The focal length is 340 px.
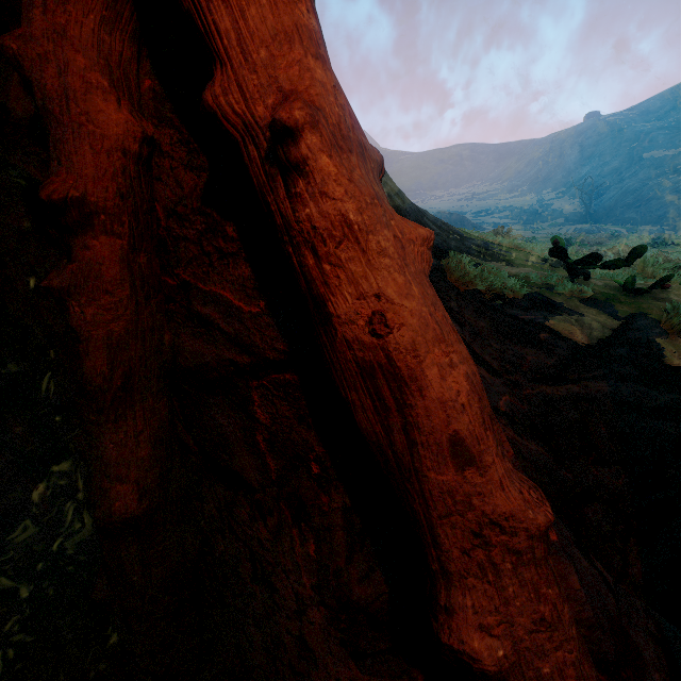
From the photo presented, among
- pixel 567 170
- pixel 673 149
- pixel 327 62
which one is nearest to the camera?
pixel 327 62

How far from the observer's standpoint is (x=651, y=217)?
131 feet

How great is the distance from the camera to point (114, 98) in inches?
50.9

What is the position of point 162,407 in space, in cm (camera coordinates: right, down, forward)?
(-85, 32, 163)

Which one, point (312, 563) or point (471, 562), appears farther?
point (312, 563)

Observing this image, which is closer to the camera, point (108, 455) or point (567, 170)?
point (108, 455)

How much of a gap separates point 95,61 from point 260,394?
55.9 inches

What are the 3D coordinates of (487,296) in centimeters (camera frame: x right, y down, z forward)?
(132, -40, 306)

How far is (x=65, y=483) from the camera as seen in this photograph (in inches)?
105

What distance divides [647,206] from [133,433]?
188 feet

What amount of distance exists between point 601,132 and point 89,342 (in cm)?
8836

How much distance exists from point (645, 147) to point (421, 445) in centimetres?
7534

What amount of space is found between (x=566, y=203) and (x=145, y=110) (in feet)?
220

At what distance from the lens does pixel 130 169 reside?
1349 mm

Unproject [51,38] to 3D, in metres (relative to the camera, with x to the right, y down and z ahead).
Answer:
(-1.05, -1.09, 1.23)

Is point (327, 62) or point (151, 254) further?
point (151, 254)

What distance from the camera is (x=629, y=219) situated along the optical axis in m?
42.0

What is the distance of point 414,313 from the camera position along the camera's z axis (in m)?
0.93

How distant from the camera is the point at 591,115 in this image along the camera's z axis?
7544 cm

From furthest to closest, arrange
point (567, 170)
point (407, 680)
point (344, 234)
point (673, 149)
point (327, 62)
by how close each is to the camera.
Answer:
point (567, 170)
point (673, 149)
point (407, 680)
point (327, 62)
point (344, 234)

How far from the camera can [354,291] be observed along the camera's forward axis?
0.94 metres

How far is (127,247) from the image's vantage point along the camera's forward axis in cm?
139

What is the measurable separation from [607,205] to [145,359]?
6148 cm
